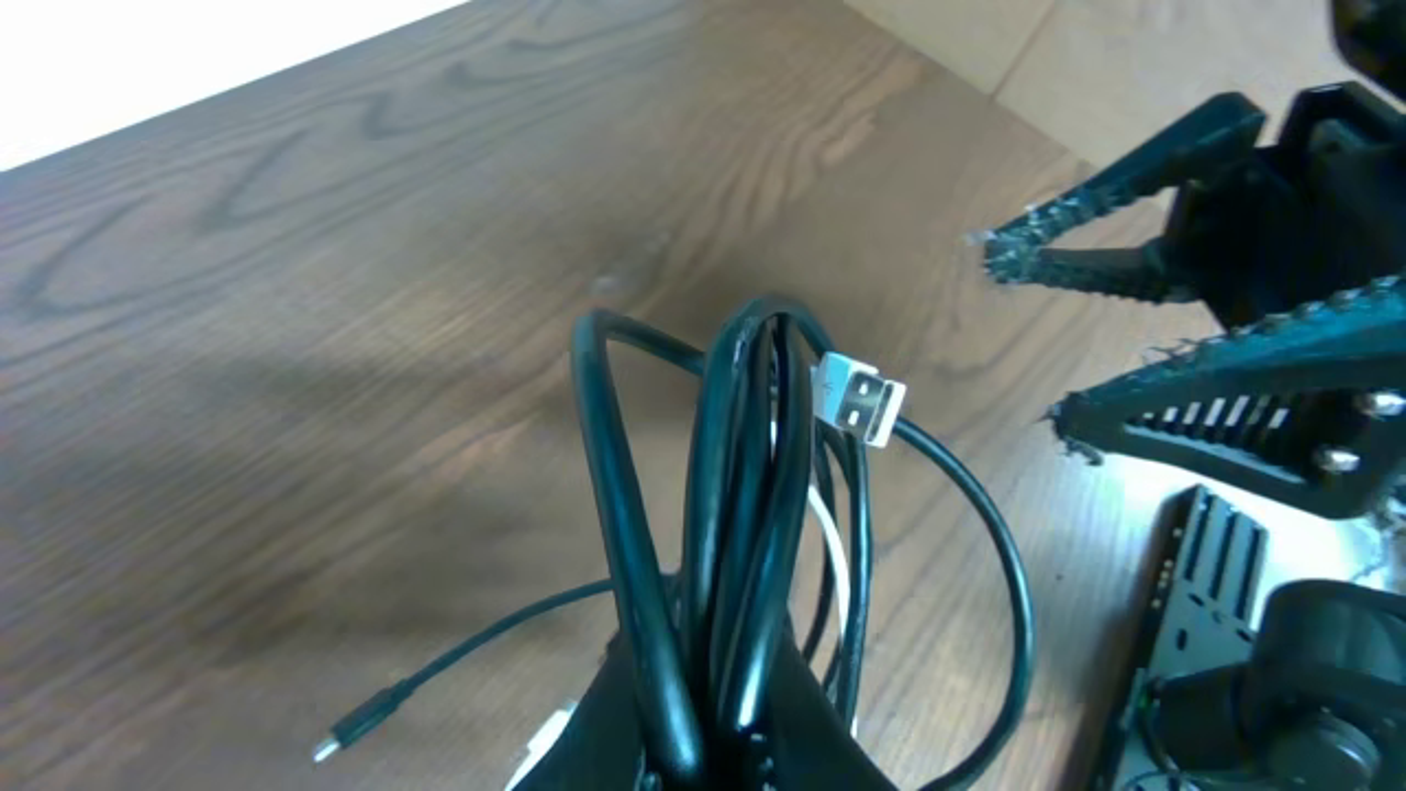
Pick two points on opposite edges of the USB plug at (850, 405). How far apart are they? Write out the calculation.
Actual span: about 1.4 cm
Edges: (837, 429), (873, 368)
Apparent span = sqrt((873 - 837)^2 + (429 - 368)^2) = 71 px
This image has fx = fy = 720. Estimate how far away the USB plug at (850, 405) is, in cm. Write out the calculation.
Depth = focal length * actual span / apparent span = 720 * 1.4 / 71 = 14.2 cm
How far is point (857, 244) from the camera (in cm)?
60.9
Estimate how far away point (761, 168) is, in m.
0.630
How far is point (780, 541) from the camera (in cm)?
8.0
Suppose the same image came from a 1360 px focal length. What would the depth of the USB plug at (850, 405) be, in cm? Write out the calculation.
Depth = focal length * actual span / apparent span = 1360 * 1.4 / 71 = 26.8 cm
